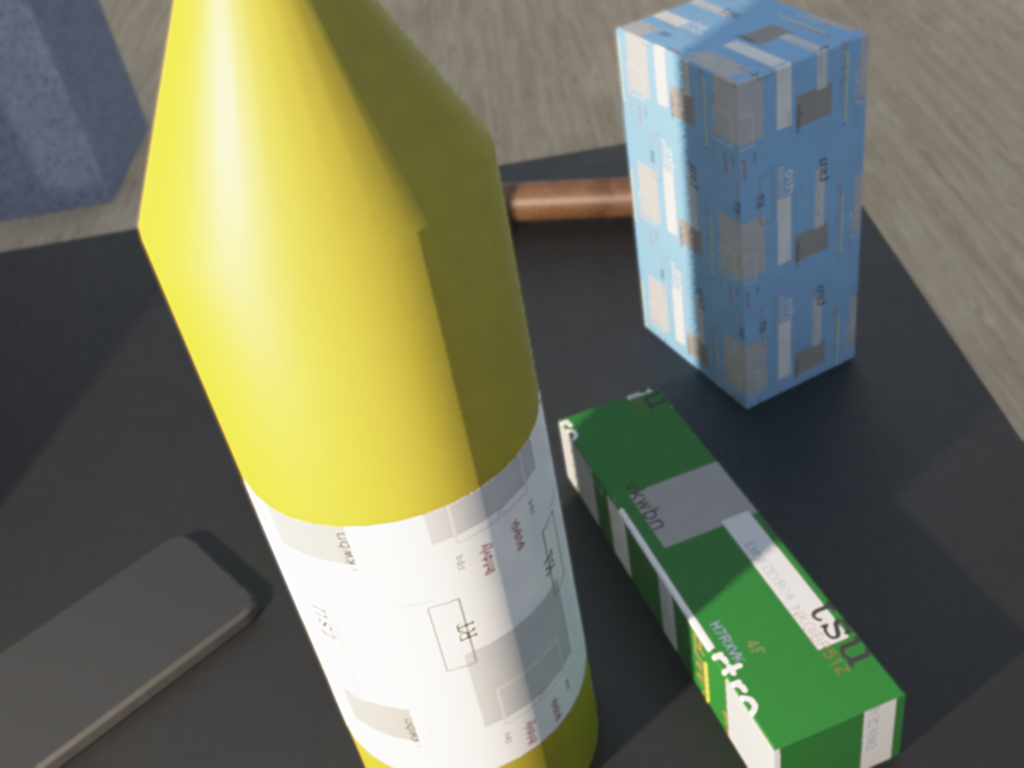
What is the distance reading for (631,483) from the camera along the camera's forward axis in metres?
0.45

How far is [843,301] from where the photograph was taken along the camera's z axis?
0.52 m

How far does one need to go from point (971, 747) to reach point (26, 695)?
364 millimetres

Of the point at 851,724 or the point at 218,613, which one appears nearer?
the point at 851,724

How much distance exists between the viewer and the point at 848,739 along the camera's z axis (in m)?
0.35

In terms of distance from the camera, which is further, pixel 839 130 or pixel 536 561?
pixel 839 130

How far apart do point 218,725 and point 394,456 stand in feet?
0.72

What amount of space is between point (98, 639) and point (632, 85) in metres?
0.34

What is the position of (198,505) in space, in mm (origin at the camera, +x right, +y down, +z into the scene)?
(-155, 60, 531)

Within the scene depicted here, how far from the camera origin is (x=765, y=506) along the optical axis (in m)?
0.47

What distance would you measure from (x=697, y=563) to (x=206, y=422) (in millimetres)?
299

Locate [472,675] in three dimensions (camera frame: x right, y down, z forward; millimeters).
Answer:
(-12, 86, 317)

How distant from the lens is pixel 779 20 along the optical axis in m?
0.47

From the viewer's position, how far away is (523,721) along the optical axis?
13.38 inches

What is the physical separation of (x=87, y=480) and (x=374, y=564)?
0.33 meters

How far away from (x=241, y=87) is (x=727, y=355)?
339 mm

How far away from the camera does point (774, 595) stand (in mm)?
388

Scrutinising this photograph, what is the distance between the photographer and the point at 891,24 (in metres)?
2.35

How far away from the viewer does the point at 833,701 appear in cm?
35.1

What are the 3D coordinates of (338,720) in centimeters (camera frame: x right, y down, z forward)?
(-6.7, 13.1, 41.8)

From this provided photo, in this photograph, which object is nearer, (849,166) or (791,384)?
(849,166)

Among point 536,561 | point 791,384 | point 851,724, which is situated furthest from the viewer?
point 791,384

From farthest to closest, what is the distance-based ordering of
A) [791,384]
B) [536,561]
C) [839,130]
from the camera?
[791,384], [839,130], [536,561]
